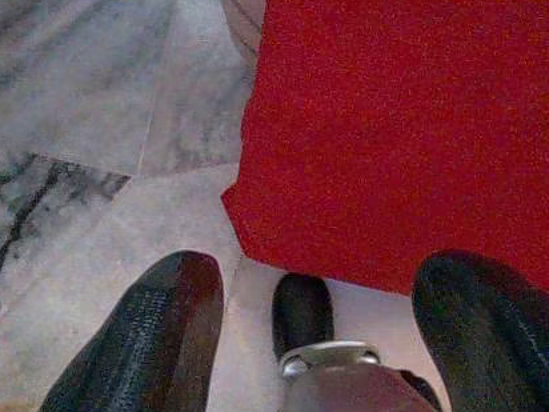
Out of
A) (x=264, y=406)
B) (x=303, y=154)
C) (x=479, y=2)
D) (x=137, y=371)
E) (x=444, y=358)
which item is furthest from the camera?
(x=264, y=406)

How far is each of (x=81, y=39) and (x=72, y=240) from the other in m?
0.25

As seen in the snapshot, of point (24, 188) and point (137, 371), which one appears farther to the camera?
point (24, 188)

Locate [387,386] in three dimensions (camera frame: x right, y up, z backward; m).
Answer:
(0.056, -0.090, -0.260)

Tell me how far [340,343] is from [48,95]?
1.697 ft

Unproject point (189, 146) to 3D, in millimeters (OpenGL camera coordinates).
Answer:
(-102, 73, -654)

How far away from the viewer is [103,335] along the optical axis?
69mm

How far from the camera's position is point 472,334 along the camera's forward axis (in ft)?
0.26

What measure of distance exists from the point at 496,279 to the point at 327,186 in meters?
0.32

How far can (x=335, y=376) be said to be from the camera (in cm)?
28.3

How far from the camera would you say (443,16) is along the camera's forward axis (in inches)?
10.30

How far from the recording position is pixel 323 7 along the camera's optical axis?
281 millimetres

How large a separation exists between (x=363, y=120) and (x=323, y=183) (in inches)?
3.09

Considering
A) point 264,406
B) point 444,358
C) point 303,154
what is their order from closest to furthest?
point 444,358 → point 303,154 → point 264,406

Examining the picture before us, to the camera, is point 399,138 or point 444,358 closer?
point 444,358

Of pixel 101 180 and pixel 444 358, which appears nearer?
pixel 444 358

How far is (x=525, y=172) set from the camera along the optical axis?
326mm

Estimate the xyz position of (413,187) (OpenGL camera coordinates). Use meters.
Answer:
(0.097, 0.013, -0.371)

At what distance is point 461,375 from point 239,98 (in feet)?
1.96

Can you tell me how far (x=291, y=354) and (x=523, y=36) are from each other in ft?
0.72

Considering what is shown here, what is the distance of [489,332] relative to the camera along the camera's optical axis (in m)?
0.07

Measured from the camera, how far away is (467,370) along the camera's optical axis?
0.08 m

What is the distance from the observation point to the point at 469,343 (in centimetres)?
8.0
